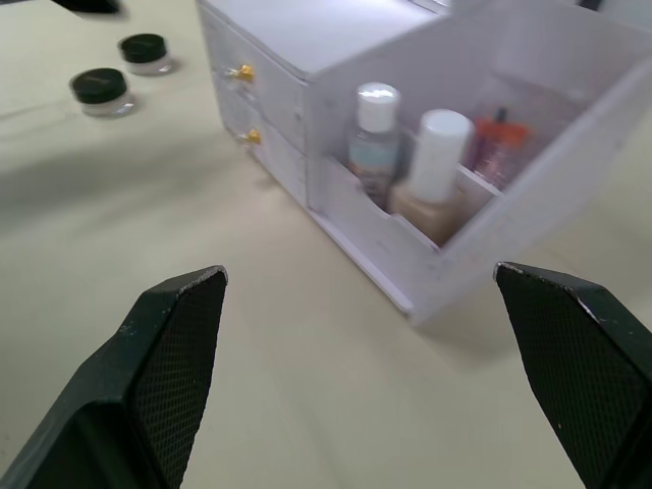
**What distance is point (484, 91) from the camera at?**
33.6cm

